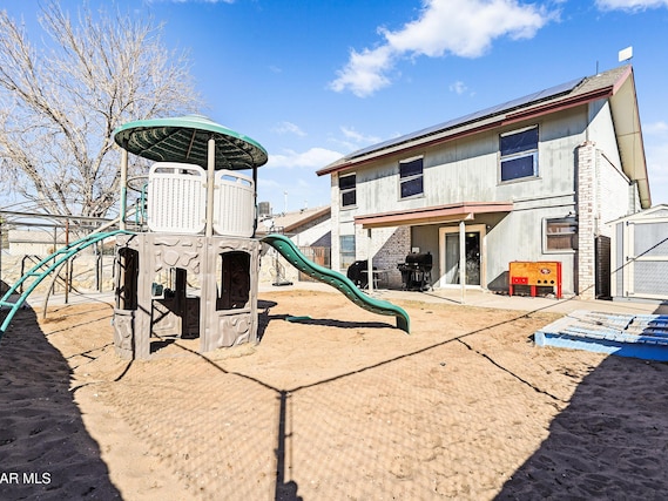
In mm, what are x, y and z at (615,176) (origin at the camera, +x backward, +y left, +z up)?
(-12796, -10423, 2731)

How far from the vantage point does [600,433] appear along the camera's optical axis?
292 centimetres

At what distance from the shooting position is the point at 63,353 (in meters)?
5.57

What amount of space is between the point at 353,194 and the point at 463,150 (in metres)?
5.91

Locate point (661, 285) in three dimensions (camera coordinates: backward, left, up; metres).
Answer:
(-9.51, -9.04, -0.97)

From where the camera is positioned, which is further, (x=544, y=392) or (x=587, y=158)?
(x=587, y=158)

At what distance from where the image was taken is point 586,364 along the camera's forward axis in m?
4.76

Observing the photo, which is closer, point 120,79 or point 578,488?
point 578,488

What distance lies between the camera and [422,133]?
16.2 meters

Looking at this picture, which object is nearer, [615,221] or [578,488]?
[578,488]

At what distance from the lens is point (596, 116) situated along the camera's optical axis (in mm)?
10738

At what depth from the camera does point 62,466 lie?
2436mm

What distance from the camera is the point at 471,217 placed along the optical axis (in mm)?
10889

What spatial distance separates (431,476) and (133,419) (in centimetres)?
257

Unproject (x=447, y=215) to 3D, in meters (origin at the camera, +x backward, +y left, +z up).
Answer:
(-11.20, -3.64, 1.12)

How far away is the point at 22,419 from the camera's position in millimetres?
3018

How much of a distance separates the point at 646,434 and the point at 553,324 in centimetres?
362

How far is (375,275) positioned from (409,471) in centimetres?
1340

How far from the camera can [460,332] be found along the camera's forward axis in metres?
6.69

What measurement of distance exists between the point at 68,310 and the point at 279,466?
9665mm

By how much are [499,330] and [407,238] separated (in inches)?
338

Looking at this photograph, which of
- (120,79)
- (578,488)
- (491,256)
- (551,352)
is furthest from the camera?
(120,79)

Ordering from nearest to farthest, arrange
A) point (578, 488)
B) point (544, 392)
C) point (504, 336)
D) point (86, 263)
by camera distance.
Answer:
point (578, 488) < point (544, 392) < point (504, 336) < point (86, 263)
